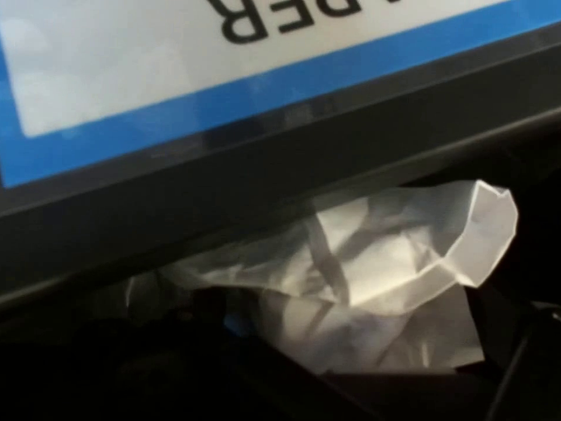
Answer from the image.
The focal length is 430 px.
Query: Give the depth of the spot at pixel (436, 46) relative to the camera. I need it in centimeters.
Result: Approximately 12.2 cm.
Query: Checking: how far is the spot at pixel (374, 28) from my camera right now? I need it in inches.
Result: Around 4.8 in.
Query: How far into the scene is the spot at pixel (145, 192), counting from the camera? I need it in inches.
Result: Somewhere near 4.0 in.
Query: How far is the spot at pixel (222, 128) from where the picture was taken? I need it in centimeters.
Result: Somewhere near 10.7 cm.
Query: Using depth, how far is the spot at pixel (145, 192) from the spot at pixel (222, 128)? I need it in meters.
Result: Straight line: 0.025 m.
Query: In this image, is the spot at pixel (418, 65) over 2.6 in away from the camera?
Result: yes
